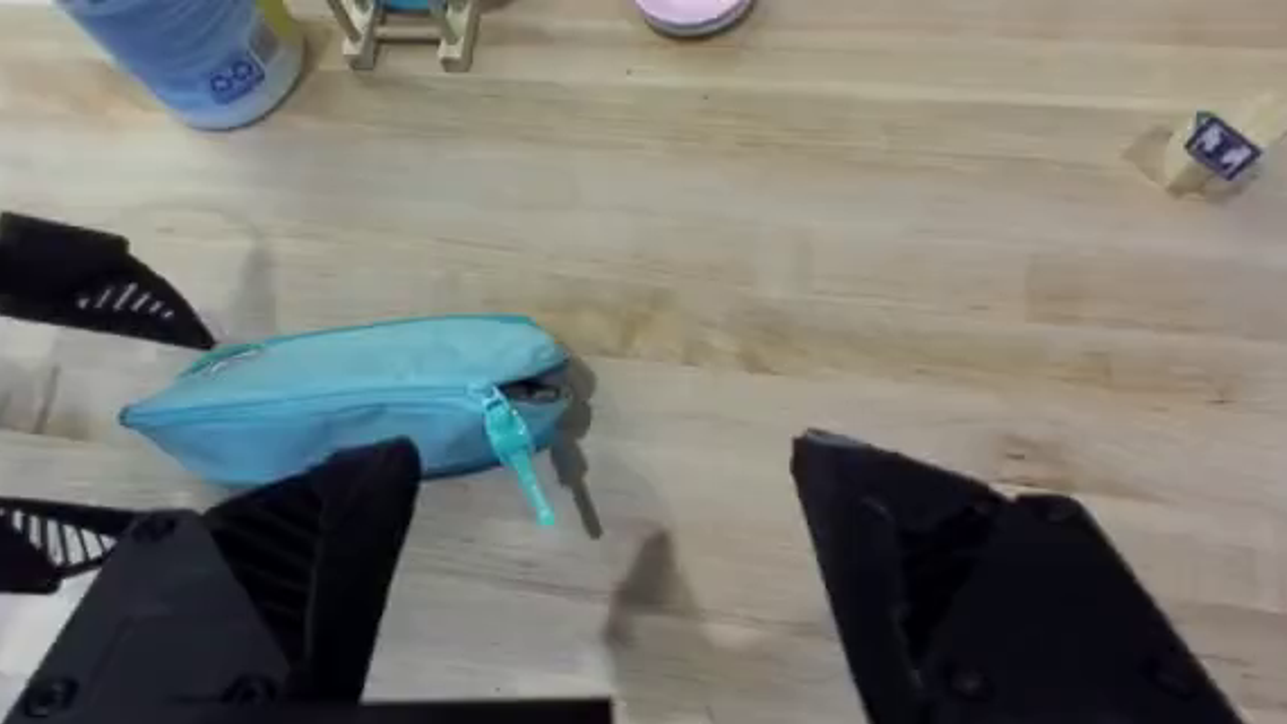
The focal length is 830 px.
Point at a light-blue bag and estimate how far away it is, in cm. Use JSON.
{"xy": [442, 381], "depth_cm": 38.8}
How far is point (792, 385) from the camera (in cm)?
45.5
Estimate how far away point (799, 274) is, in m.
0.47
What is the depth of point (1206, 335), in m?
0.43
